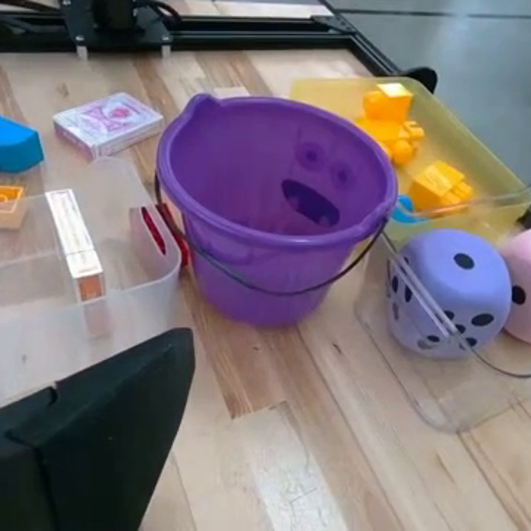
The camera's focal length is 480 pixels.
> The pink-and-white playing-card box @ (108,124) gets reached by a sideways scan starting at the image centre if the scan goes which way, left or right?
left
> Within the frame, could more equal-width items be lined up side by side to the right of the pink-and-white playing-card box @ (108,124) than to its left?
yes
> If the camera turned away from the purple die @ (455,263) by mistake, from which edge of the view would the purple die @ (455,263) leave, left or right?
right
